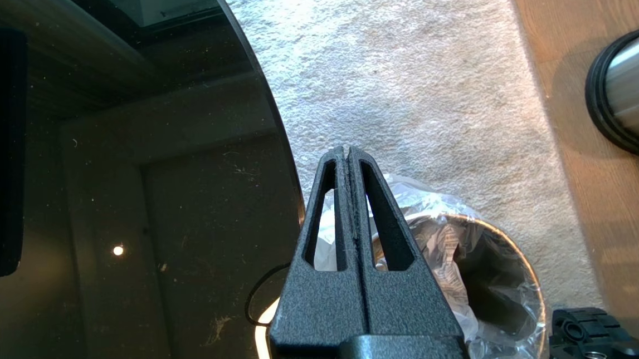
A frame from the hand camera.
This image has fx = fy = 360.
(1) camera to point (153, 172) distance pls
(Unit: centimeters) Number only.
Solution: 26.5
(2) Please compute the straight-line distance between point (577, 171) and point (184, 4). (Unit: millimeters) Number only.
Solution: 676
